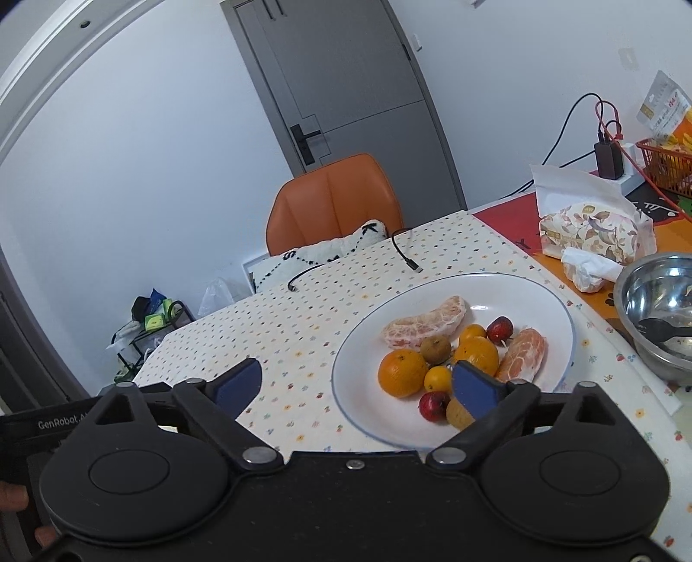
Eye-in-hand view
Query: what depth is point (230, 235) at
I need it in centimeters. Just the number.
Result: 180.1
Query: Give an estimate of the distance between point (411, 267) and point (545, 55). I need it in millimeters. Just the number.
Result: 798
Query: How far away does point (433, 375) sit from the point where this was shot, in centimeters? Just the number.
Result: 24.3
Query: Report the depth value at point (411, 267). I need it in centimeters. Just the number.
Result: 47.2
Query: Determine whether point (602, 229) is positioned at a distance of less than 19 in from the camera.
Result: Yes
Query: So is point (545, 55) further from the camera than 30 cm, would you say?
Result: Yes
